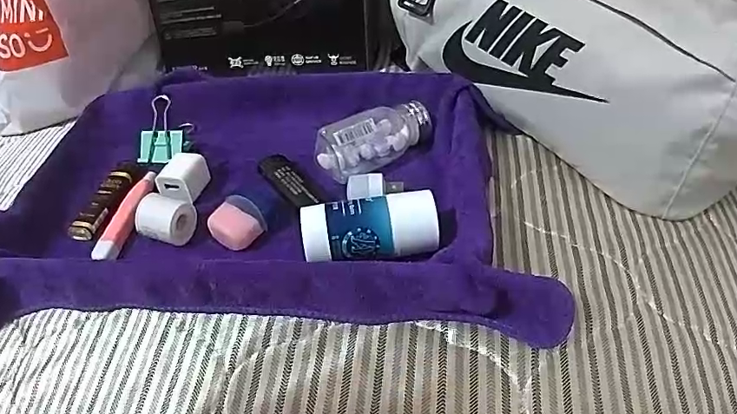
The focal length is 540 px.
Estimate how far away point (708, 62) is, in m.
0.250
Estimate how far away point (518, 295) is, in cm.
25.7
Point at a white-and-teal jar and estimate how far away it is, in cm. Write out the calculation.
Location: (370, 226)
Edges: (300, 232), (441, 222)
Span in the image = sqrt((441 - 300)^2 + (232 - 222)^2) = 141 px
Physical span ≈ 7.6 cm
Distance from the camera = focal length * physical span / span in the image = 540 * 7.6 / 141 = 29.1 cm
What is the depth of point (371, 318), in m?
0.281
